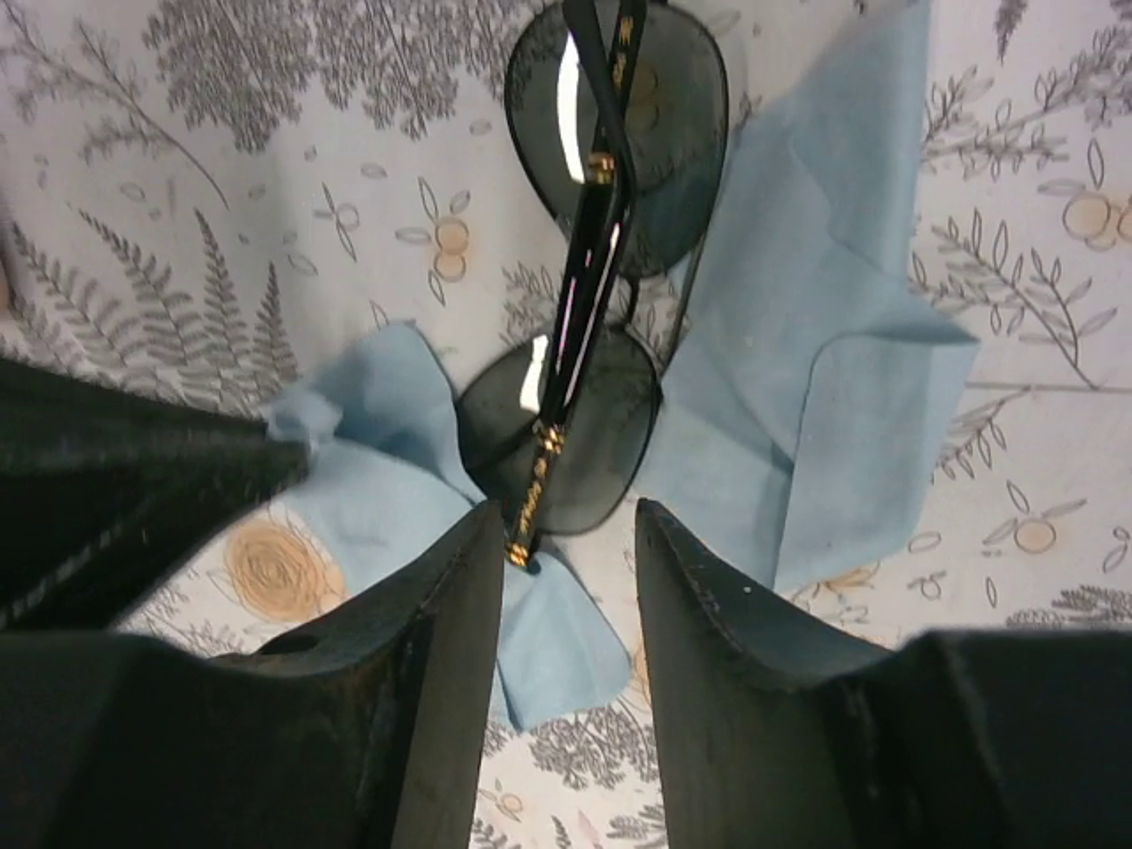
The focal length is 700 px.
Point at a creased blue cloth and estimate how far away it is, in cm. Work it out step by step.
Position in the image: (816, 379)
Edges: (705, 254), (951, 324)
Span in pixels = √((951 − 705)² + (324 − 254)²) = 256 px
Physical span ≈ 5.9 cm
Distance from the camera = focal length × physical span ÷ span in pixels = 700 × 5.9 ÷ 256 = 16.1 cm
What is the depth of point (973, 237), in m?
0.157
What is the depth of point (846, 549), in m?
0.168
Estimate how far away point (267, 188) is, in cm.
19.7
